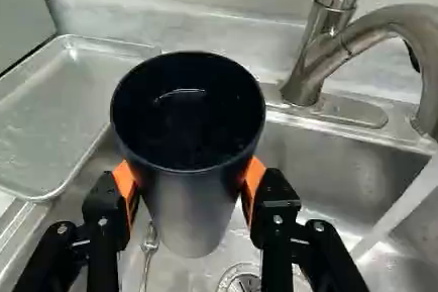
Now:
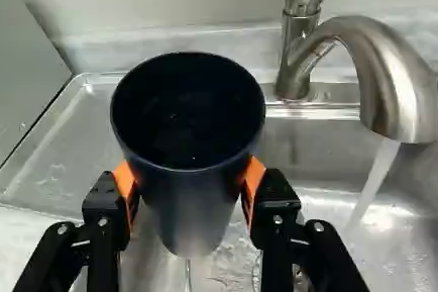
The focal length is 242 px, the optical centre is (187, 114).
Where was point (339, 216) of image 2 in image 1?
hidden
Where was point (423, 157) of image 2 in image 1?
hidden
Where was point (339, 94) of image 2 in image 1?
[348, 109]
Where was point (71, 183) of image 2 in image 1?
[27, 151]
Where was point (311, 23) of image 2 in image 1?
[343, 20]
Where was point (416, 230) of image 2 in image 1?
[397, 269]
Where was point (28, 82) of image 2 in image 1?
[2, 26]
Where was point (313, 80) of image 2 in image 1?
[323, 90]
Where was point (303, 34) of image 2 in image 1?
[331, 31]
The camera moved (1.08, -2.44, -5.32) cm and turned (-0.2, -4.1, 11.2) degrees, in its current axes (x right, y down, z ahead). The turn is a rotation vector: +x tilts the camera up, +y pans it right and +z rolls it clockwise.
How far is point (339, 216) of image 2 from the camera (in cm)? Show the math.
Same point in image 1: hidden, so can't triangulate
Depth by eye ≈ 46.5 cm
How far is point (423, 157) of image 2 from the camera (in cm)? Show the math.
Same point in image 1: hidden, so can't triangulate
Depth by eye ≈ 37.8 cm
